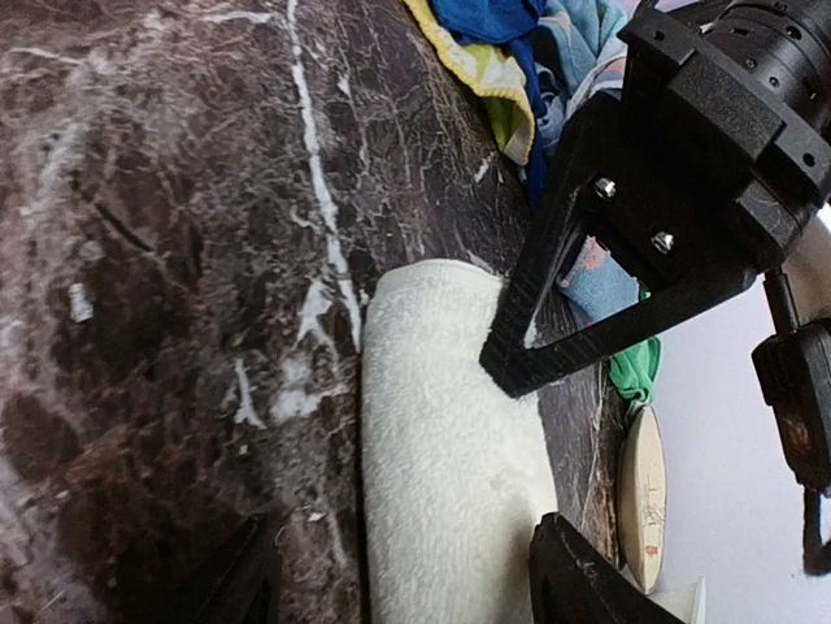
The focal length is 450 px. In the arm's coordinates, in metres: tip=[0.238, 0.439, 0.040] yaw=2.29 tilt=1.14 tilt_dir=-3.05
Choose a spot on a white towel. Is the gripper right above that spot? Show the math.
White towel: at (457, 473)
Spot straight below the gripper: (321, 528)
Offset right in the picture ≈ 0.013 m
Offset up in the picture ≈ 0.015 m
Picture right, in the arm's axes = (cos(yaw), sin(yaw)) = (cos(2.29), sin(2.29)) = (-0.659, 0.752)
Picture up, in the arm's axes = (-sin(yaw), cos(yaw)) = (-0.752, -0.659)
Move = offset right · picture right + offset up · picture up = 0.013 · (-0.659, 0.752) + 0.015 · (-0.752, -0.659) = (-0.020, 0.000) m
Goal = tip + move = (0.238, 0.439) + (-0.020, 0.000) = (0.218, 0.439) m
Distance to move = √((-0.020)² + 0.000²) = 0.02000 m
Lined up (within 0.02 m)? 0.02000 ≥ 0.02, so no
